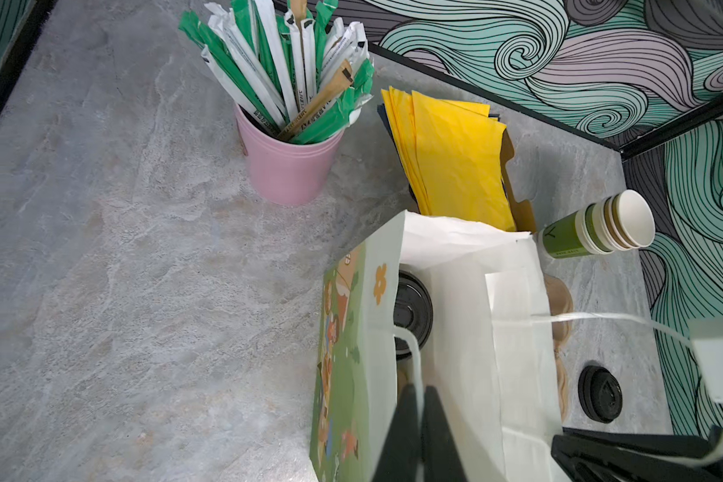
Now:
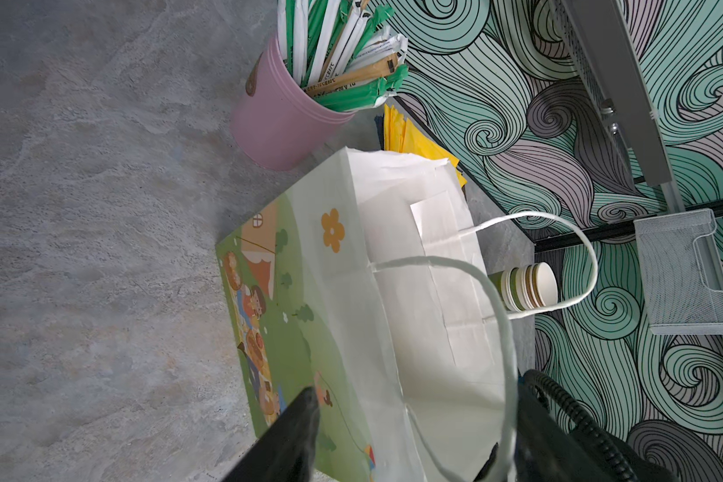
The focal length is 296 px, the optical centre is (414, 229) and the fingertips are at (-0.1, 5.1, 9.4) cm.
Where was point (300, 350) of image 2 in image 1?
[349, 388]
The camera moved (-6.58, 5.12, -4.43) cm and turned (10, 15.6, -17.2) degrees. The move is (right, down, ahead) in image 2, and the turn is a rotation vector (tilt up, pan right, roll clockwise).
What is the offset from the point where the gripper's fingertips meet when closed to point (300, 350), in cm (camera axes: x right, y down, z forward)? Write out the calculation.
Match in image 1: (349, 388)
Lens distortion: small
With the camera's turn undone = (349, 388) rotated by (-10, -15.6, 17.2) degrees = (174, 442)
Shift in x = 174 − 300 = -126 px
Pixels from centre = 174 − 414 = -240 px
Depth = (focal length × move right − pixels from centre × move ahead) / shift = (296 × (-6.58) − (-240) × (-4.43)) / (-126) = (-1947.68 − 1063.2) / (-126) = -3010.88 / (-126) = 23.9 cm
Right of the camera ≈ -9.1 cm
Down from the camera ≈ 9.2 cm
From the fingertips = (right, down, depth) − fingertips = (-9.1, 9.2, 23.9) − (-0.1, 5.1, 9.4) = (-9.0, 4.1, 14.5) cm
If I closed now, would that point be between the fingertips? no
